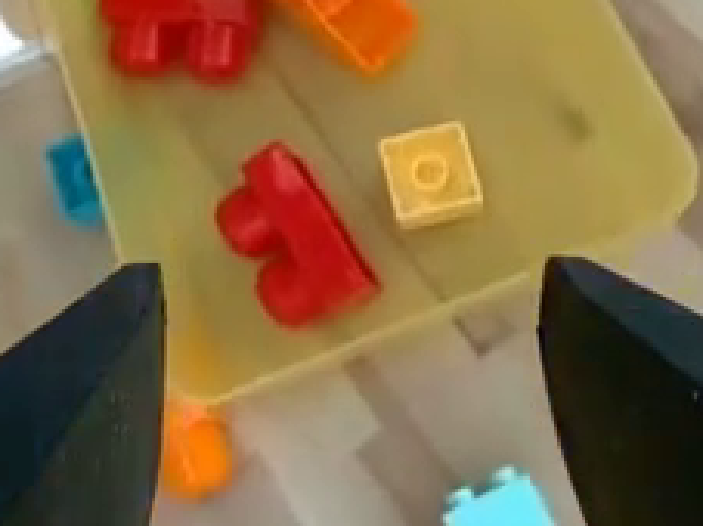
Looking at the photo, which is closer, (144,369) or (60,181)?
(144,369)

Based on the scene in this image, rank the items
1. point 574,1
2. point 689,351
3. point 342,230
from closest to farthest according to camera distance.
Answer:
point 689,351 < point 342,230 < point 574,1

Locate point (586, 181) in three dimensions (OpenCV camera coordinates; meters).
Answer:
(0.089, -0.032, 0.392)

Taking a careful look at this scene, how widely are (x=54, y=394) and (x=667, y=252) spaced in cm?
33.8

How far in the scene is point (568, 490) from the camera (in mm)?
369

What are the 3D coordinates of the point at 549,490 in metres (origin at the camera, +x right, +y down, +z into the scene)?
(0.068, 0.078, 0.371)

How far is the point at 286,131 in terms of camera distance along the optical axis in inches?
16.16

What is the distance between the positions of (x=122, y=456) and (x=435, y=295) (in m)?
0.307

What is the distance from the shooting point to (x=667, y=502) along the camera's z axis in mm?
85

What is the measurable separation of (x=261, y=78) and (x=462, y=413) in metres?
0.156

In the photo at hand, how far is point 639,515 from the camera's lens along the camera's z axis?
9.0 centimetres

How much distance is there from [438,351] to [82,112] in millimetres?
159

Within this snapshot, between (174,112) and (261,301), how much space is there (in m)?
0.096

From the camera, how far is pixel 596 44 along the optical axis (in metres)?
0.403

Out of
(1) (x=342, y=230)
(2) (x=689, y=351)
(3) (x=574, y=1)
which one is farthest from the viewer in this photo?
(3) (x=574, y=1)

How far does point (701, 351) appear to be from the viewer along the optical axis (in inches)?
3.35

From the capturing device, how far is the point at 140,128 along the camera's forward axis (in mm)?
417

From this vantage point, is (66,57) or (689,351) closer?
(689,351)

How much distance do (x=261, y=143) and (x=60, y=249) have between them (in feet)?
0.307

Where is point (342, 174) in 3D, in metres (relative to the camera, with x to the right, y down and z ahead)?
(-0.004, -0.036, 0.404)

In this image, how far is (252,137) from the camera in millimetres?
412

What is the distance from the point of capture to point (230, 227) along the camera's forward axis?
14.92 inches
